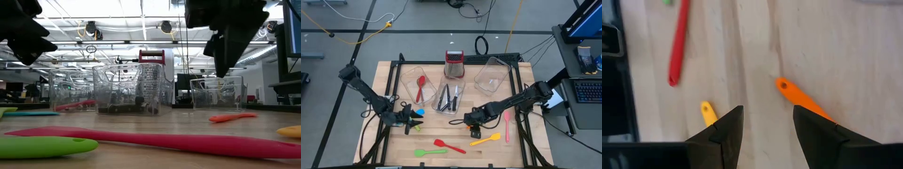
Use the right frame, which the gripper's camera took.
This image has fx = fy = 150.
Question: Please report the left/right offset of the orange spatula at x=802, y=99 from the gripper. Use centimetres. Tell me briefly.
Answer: I'd say 4.6 centimetres to the right.

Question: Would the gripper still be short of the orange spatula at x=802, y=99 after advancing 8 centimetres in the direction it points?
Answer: no

